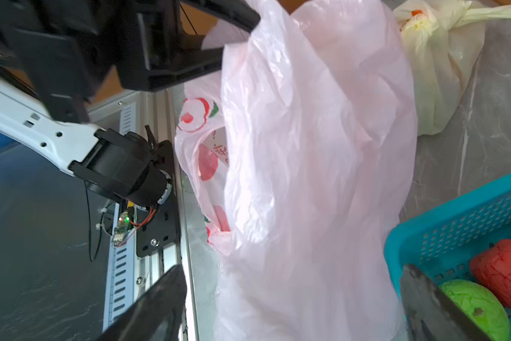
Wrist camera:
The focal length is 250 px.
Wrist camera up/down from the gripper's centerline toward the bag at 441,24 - Up.
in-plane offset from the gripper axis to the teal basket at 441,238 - 164 millimeters right, then 135 millimeters down.
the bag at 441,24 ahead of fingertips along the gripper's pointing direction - 328 millimeters.
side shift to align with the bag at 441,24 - 209 millimeters right.
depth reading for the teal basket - 282 millimeters.
